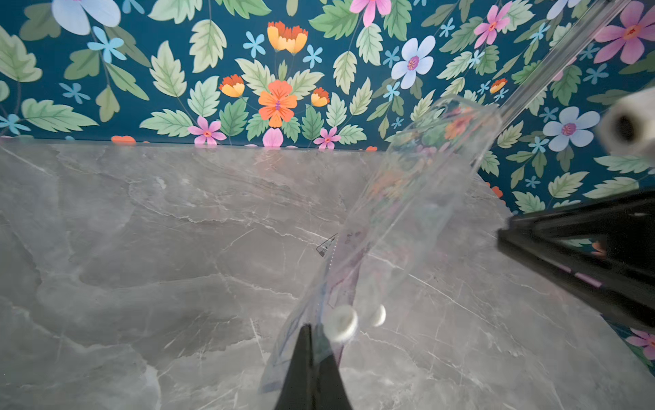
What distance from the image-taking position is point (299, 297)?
11.77 inches

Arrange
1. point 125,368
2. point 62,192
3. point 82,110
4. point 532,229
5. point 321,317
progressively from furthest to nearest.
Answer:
point 82,110, point 62,192, point 125,368, point 532,229, point 321,317

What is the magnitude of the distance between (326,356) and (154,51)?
417 mm

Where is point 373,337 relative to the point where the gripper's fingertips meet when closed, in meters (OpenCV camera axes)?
(0.073, 0.108, 0.200)

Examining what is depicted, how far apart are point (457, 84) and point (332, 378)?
24.17 inches

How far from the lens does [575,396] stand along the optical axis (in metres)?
0.326

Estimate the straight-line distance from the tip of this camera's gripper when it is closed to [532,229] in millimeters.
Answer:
158

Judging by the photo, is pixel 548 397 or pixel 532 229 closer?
pixel 532 229

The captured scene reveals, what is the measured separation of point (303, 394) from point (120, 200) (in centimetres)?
36.6

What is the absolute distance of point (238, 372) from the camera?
237 mm

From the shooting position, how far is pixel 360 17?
35.8cm

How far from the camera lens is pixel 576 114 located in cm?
49.7

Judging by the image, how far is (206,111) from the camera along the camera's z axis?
395 mm

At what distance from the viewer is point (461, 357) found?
31.3cm

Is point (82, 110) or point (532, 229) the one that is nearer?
point (532, 229)

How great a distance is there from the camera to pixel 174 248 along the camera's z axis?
0.292 metres

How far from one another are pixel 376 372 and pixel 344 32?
0.457m

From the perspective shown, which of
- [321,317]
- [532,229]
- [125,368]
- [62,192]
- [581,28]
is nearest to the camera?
[321,317]

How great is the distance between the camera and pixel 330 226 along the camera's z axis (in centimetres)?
38.2

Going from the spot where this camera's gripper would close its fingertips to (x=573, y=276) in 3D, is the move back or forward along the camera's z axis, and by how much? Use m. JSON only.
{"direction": "forward", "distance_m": 0.045}

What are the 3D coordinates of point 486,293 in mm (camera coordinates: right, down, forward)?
(291, 140, 390)

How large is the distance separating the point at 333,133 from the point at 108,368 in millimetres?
474

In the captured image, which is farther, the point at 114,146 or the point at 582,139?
the point at 582,139

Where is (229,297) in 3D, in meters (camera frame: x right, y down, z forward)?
(-0.106, 0.103, 0.276)

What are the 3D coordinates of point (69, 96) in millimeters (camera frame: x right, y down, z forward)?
(-356, -149, 328)

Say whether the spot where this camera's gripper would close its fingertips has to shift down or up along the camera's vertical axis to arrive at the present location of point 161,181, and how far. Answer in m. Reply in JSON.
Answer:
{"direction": "up", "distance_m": 0.085}

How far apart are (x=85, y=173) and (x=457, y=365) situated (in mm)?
567
